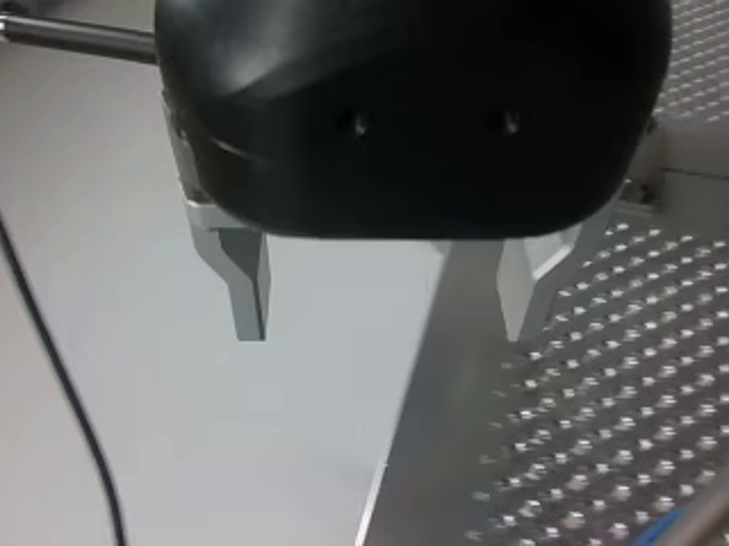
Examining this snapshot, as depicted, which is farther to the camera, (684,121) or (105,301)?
(684,121)

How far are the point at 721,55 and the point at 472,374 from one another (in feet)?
1.323

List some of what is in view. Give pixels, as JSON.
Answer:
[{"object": "black wire", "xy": [39, 317]}]

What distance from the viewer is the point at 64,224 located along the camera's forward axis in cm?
48.5

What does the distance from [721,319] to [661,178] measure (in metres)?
0.125

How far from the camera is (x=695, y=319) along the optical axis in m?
0.413

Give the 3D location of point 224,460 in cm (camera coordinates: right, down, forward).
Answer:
(-7.3, 9.8, 35.5)

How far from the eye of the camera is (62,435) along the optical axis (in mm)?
372

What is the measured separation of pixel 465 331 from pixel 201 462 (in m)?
0.166

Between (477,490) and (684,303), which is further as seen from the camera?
(684,303)

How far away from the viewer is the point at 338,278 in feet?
1.487

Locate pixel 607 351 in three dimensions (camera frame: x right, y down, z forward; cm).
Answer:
(13.7, 4.5, 39.8)

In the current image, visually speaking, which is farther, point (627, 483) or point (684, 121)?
point (684, 121)

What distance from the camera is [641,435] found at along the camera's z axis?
14.26 inches

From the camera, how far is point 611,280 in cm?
43.3

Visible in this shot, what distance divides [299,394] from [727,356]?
24.1 cm

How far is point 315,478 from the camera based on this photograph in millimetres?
349

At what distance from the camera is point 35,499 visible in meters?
0.346
